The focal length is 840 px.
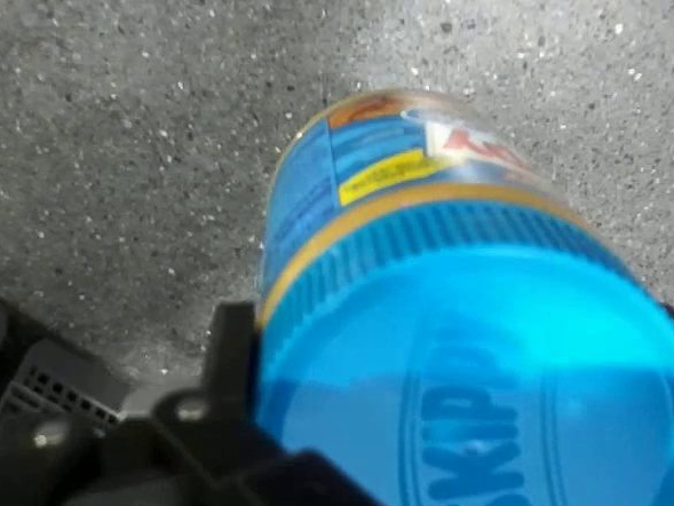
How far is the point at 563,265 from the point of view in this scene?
123 millimetres

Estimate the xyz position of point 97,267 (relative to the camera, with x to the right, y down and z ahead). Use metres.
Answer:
(-0.103, 0.006, 0.355)

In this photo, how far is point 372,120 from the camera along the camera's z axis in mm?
189

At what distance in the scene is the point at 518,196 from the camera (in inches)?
5.51

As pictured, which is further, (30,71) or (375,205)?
(30,71)

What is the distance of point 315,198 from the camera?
160 mm

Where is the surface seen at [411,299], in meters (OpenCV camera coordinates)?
(0.011, 0.007, 0.125)

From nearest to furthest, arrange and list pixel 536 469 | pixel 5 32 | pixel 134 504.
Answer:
pixel 134 504
pixel 536 469
pixel 5 32

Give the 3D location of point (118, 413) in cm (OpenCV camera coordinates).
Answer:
(-9.5, 7.0, 36.0)

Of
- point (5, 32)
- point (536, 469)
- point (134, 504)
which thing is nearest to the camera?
point (134, 504)

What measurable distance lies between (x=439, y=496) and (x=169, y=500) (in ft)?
0.142

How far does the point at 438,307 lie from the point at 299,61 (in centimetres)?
21.5

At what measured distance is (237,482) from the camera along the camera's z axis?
0.319ft

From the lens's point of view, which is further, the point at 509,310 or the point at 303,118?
the point at 303,118

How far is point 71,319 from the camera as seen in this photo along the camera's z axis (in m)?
0.366

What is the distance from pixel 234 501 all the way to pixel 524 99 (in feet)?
0.873

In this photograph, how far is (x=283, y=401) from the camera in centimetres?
12.8

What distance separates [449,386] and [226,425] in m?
0.035

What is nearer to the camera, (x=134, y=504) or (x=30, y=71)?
(x=134, y=504)

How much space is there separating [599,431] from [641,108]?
237 mm

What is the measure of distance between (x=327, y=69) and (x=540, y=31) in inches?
3.20

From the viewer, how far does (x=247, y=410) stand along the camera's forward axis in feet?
0.407

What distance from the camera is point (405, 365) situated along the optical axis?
0.128 metres
